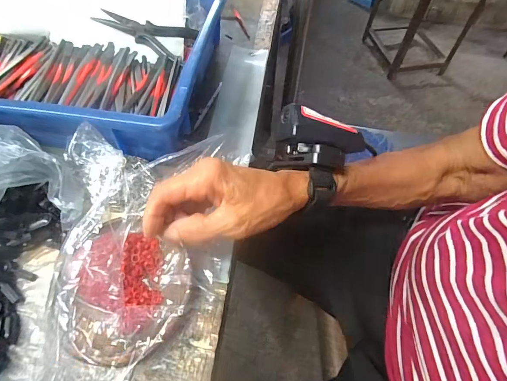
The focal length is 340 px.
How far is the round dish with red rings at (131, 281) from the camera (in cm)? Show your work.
Opposite edges: (119, 216), (119, 366)
True size ≈ 12.0 cm
Size in pixels = 366 − 216 = 150 px
Depth = focal length × true size / size in pixels = 340 × 12.0 / 150 = 27.2 cm
